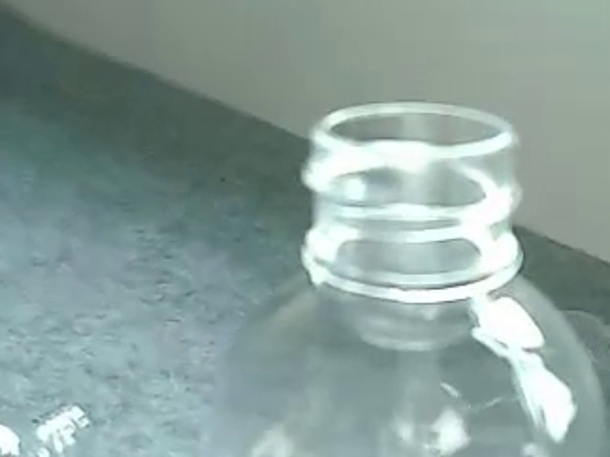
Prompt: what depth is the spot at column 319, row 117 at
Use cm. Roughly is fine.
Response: ~57 centimeters

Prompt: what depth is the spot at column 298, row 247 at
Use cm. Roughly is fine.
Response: ~45 centimeters

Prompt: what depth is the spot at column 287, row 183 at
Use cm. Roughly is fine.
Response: ~52 centimeters

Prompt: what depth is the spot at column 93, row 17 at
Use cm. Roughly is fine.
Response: ~66 centimeters

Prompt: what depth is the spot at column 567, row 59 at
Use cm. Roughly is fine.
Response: ~45 centimeters

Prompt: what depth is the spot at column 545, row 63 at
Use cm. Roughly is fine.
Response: ~46 centimeters

